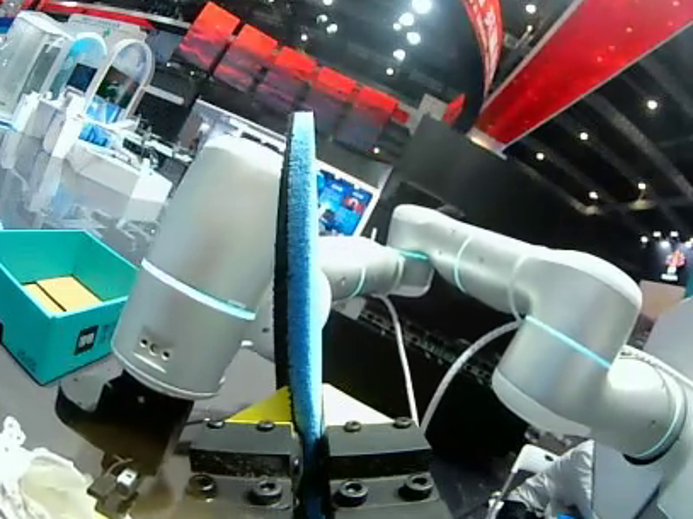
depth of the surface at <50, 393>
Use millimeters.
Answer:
408 mm, roughly.
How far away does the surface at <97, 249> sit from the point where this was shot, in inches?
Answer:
Around 29.5 in.
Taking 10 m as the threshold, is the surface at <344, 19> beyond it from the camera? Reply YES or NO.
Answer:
NO
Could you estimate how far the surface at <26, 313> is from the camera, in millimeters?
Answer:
It's 390 mm away.
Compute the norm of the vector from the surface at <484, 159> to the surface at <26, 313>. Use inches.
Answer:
Best guess: 96.5 in.
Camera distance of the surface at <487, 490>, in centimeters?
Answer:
The depth is 201.6 cm.
